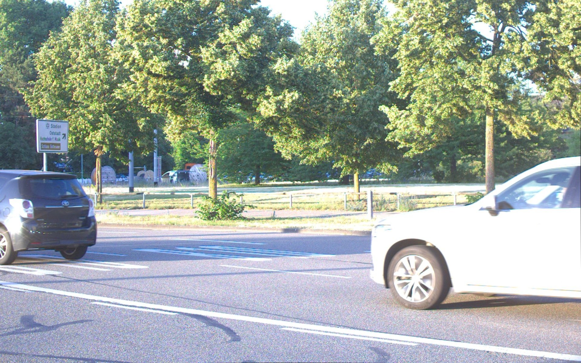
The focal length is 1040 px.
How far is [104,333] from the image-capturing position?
992 cm

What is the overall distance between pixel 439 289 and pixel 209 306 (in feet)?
8.58

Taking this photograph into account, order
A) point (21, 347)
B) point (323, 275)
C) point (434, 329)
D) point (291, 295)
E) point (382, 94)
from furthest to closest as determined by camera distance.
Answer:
point (382, 94)
point (323, 275)
point (291, 295)
point (434, 329)
point (21, 347)

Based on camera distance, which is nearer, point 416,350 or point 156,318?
point 416,350

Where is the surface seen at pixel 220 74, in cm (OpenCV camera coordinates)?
(-206, -312, 3144)

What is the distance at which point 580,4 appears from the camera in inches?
981

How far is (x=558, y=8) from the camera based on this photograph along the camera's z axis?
25.5 m

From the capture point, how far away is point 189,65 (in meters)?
32.7

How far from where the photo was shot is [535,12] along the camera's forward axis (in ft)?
85.1

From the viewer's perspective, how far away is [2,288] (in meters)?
13.8

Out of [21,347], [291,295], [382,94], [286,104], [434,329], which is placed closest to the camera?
[21,347]

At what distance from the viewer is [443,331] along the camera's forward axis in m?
10.2

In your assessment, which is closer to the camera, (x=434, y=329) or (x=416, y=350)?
(x=416, y=350)

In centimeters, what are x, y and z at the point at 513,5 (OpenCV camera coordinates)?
(544, -415, 2512)

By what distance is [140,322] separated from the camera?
35.1ft

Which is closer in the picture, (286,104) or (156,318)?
(156,318)

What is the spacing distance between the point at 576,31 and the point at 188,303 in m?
15.8

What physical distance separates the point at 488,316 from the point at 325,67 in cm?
2246

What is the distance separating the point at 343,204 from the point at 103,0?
13.9 m

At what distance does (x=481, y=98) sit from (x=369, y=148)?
1131 centimetres

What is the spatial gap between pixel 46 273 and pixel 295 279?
3916mm

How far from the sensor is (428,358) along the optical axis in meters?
8.66

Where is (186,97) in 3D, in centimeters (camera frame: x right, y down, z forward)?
(-321, -253, 3274)
